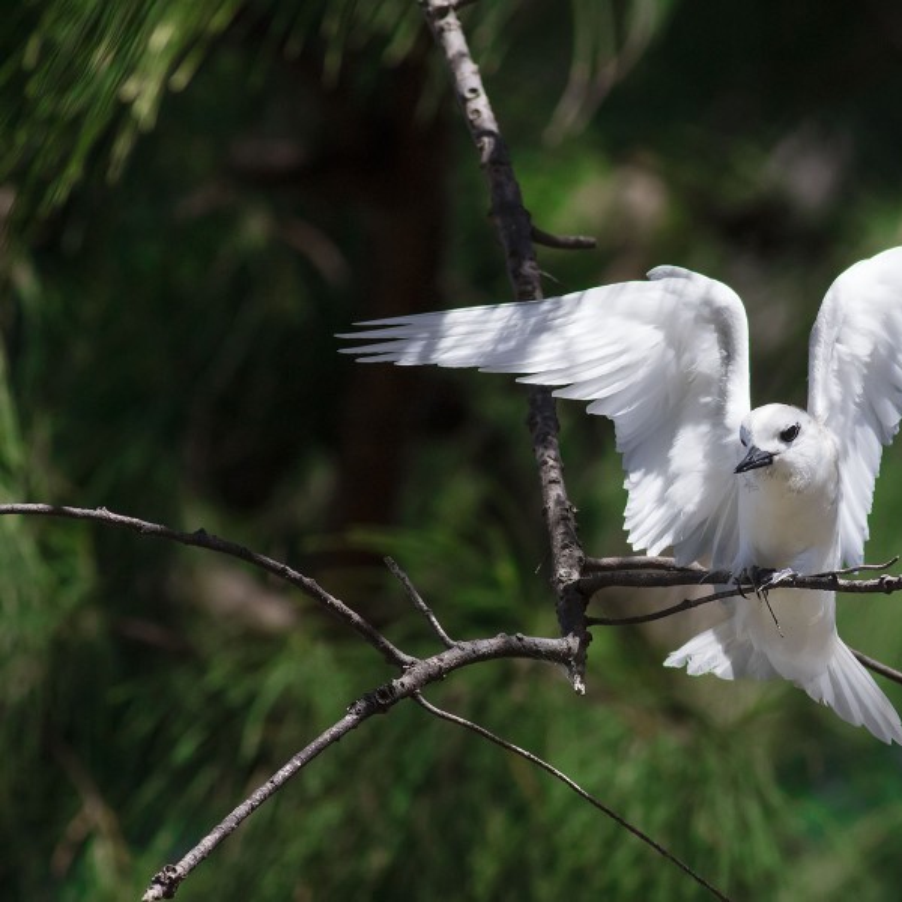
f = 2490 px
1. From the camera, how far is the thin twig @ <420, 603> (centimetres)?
About 168.8 centimetres
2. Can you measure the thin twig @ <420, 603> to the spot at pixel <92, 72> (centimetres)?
About 58.9 centimetres
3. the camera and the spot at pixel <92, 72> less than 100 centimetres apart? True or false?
False
